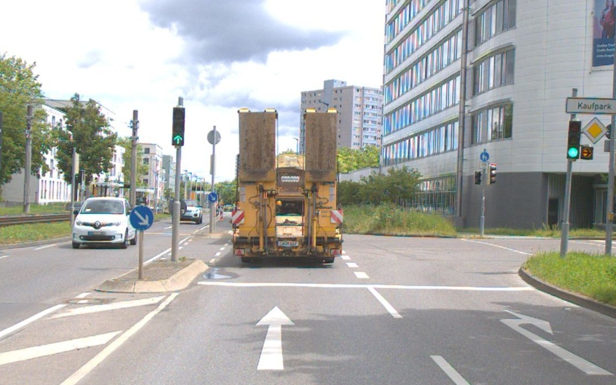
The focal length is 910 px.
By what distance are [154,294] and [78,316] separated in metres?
2.85

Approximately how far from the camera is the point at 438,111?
7457 centimetres

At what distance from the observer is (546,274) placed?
17.4 m

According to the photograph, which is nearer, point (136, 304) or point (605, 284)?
point (136, 304)

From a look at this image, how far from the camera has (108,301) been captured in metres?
13.8

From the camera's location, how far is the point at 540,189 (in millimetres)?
53854

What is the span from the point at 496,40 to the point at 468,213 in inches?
480

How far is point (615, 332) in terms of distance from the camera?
11.0m

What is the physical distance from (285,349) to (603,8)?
46801 mm

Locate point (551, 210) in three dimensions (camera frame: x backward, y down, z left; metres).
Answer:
(-56.84, 1.09, -15.26)

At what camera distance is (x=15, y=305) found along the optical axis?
13.0 m

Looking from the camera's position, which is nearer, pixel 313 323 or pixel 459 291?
pixel 313 323

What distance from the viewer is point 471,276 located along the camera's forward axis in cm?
1909

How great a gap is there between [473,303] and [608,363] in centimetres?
515

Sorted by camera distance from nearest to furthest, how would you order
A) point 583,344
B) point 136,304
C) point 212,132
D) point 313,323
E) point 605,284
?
1. point 583,344
2. point 313,323
3. point 136,304
4. point 605,284
5. point 212,132

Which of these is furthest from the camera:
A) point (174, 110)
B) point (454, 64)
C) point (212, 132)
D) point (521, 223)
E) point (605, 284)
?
point (454, 64)

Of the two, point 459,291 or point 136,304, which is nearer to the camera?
point 136,304

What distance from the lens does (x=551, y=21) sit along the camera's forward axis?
53603 millimetres

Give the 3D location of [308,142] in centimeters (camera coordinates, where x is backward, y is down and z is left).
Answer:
(-2032, -106, -2)

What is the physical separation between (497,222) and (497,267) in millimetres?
36702

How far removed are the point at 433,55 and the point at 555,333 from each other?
68496 mm

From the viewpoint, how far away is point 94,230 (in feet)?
91.3

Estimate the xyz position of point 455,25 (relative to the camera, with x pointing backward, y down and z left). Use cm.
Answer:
(-6958, -1221, -1137)
